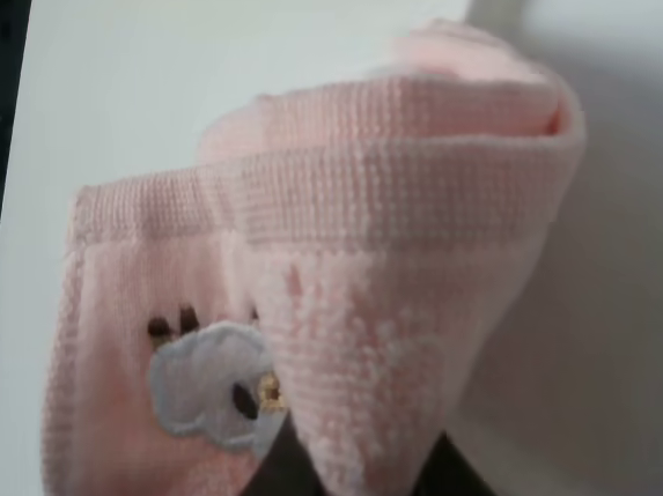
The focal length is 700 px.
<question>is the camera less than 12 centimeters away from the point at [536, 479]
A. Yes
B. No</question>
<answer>B</answer>
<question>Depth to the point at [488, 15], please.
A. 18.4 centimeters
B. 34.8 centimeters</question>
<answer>A</answer>
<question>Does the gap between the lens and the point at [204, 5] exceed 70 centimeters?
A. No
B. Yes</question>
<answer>A</answer>
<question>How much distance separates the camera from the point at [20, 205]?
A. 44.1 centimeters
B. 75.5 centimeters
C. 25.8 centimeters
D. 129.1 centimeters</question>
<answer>A</answer>
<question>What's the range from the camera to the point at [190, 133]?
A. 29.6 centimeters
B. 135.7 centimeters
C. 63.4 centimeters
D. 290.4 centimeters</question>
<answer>A</answer>
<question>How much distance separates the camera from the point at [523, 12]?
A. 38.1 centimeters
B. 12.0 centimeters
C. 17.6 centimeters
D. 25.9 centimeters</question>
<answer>C</answer>
